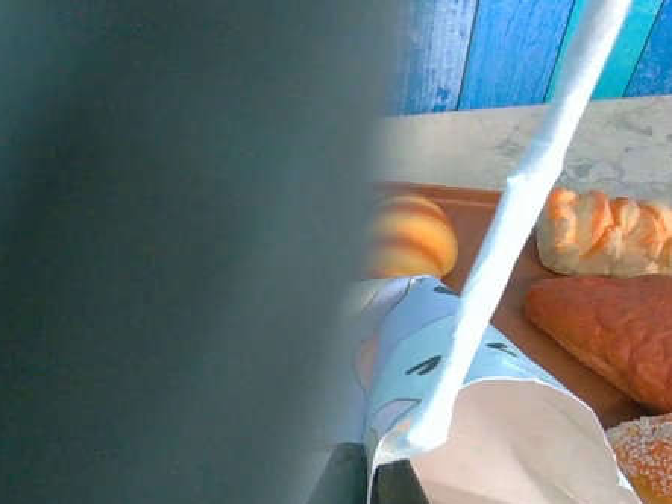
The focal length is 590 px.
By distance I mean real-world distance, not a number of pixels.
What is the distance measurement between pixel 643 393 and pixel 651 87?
1.343ft

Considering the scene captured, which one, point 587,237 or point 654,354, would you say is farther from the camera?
point 587,237

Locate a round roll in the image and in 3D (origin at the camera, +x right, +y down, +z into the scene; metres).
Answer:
[407,236], at (0.047, -0.010, 0.386)

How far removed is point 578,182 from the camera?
0.505m

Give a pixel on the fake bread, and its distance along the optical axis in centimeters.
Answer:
(643, 345), 33.9 centimeters

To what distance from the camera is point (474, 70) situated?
1.840 feet

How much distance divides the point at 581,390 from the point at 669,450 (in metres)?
0.075

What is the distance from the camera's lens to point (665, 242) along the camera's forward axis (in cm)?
40.3

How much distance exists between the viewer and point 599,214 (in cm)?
40.4

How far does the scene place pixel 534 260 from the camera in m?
0.433

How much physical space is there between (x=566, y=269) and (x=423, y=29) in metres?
0.251

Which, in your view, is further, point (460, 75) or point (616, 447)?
point (460, 75)

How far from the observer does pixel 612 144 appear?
0.544 m

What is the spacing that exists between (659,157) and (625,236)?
0.182 meters

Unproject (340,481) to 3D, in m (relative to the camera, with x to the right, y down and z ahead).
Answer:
(0.001, 0.030, 0.076)

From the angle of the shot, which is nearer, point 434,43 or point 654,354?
point 654,354

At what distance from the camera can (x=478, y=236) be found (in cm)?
44.9

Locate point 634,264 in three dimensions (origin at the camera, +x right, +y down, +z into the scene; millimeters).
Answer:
(209, 9, 402)

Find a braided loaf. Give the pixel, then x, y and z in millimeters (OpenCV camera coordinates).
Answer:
(619,233), at (197, -13, 401)

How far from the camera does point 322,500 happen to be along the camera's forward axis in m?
0.072
